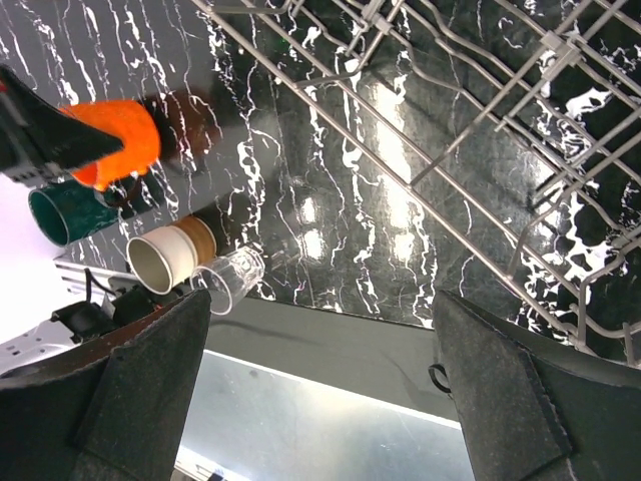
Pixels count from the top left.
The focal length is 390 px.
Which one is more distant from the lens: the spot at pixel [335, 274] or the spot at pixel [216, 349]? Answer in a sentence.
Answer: The spot at pixel [216, 349] is deeper.
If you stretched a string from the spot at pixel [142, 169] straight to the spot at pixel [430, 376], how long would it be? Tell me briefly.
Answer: Approximately 41.2 cm.
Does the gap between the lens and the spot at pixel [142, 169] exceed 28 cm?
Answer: Yep.
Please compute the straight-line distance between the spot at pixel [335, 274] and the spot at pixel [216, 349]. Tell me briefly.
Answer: Estimated: 29.9 cm.
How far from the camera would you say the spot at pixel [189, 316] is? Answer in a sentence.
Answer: It's about 12.7 cm away.
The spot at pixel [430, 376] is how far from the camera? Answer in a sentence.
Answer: The depth is 42.6 cm.
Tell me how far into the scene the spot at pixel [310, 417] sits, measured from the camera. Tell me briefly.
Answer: Looks like 57.6 cm.
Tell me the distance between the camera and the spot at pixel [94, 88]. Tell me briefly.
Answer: Depth: 51.5 cm.
